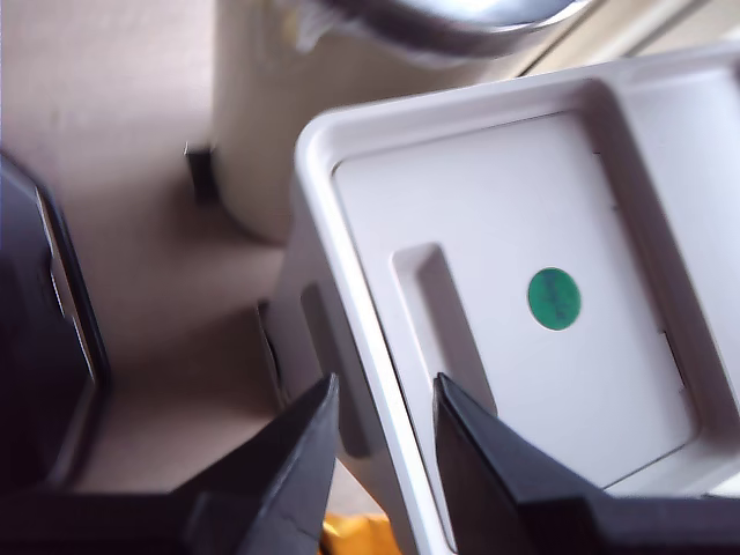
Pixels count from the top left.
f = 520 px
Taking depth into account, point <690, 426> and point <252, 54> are 398 millimeters apart.
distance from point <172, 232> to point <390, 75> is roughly 617 millimeters
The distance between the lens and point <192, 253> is 885 millimeters.
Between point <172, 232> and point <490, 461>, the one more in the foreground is point <490, 461>.
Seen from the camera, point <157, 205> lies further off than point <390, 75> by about 501 millimeters.
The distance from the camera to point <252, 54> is 406 millimeters.
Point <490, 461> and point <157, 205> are 888 millimeters apart.
